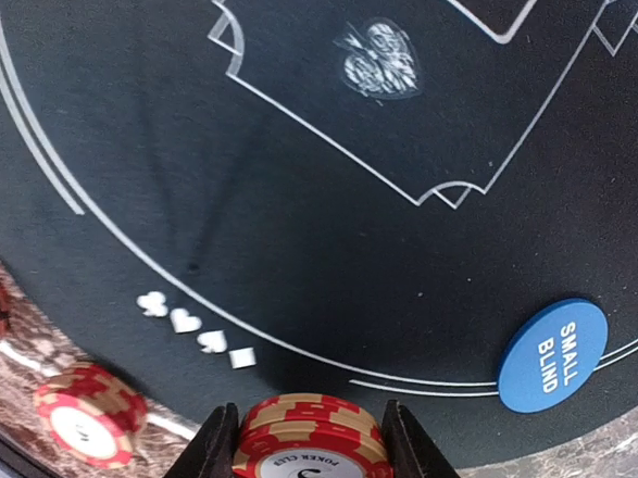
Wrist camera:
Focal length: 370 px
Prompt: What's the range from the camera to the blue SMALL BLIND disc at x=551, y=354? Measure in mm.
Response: 110mm

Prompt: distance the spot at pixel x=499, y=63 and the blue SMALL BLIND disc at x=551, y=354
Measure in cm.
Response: 9.7cm

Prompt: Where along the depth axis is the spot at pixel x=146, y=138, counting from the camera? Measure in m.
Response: 0.089m

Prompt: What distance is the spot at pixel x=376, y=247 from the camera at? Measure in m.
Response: 0.100m

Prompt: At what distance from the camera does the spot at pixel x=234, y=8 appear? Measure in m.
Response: 0.079m

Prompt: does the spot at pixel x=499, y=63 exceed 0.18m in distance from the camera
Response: No

